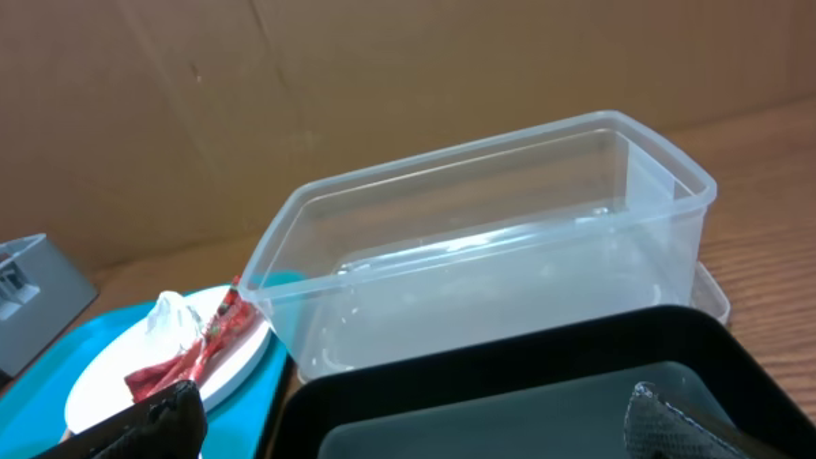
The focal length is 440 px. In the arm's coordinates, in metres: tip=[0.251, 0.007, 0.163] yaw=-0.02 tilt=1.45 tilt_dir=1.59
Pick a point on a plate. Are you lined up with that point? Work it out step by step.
Plate: pixel (100, 397)
Where the gripper would land if lowered straight down: below the image
Error right in the image ≈ -0.334 m
Error up in the image ≈ 0.194 m
Image right, in the arm's axes = (cos(yaw), sin(yaw)) = (cos(-0.02), sin(-0.02)) = (1.000, -0.020)
Image up, in the arm's axes = (-sin(yaw), cos(yaw)) = (0.020, 1.000)
Move = error right × image right + error up × image up = -0.334 × (1.000, -0.020) + 0.194 × (0.020, 1.000) = (-0.330, 0.201) m
Target = tip + move = (0.251, 0.007) + (-0.330, 0.201) = (-0.079, 0.208) m
Length of the move = √((-0.330)² + 0.201²) = 0.386 m
Lined up (within 0.02 m)? 0.386 ≥ 0.02, so no
